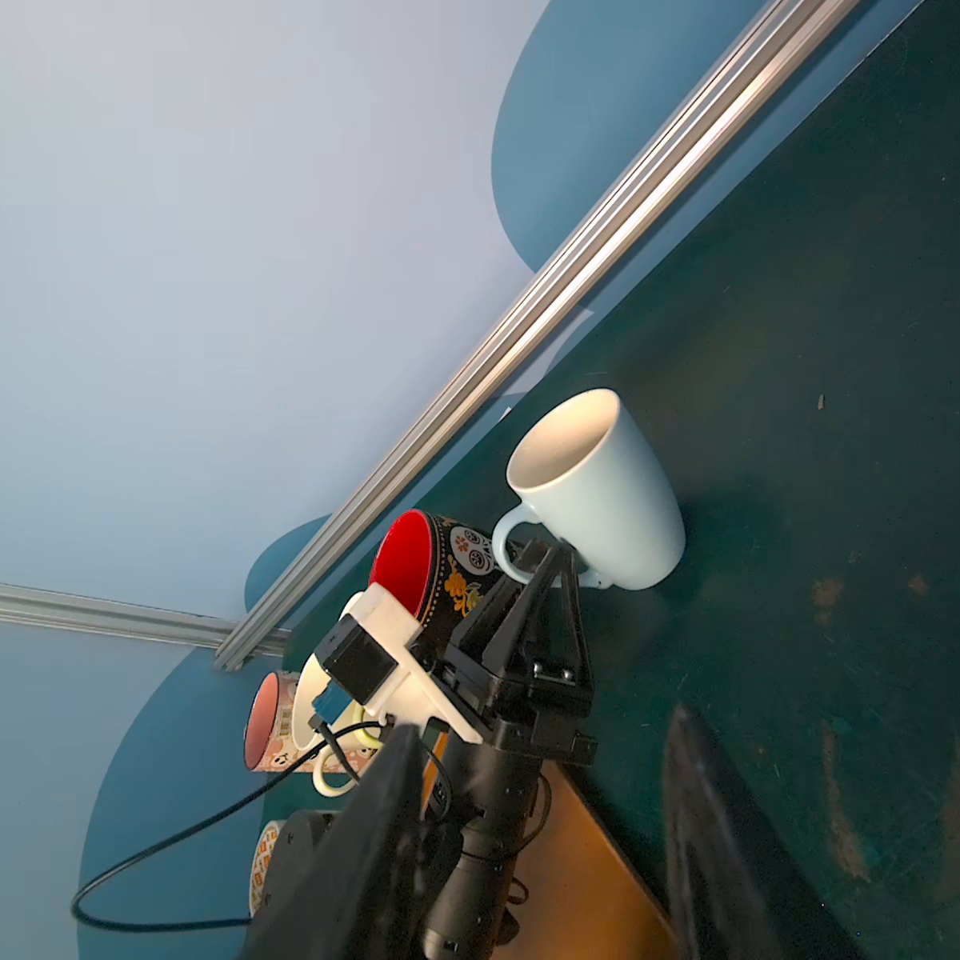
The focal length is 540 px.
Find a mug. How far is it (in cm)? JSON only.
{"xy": [600, 498], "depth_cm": 29.2}
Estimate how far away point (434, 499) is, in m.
0.65
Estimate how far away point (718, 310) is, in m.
0.40
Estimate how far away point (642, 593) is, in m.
0.37
